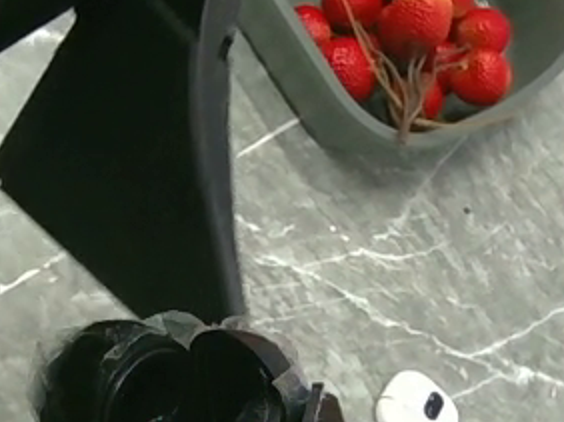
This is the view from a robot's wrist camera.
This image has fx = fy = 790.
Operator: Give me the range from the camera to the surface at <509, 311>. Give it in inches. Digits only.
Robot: 21.7
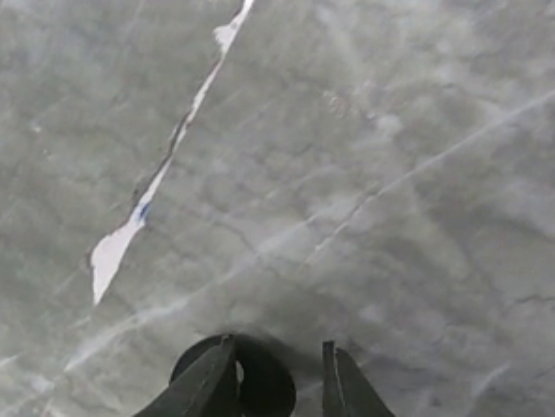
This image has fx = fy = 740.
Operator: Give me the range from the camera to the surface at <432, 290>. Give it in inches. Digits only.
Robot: 5.4
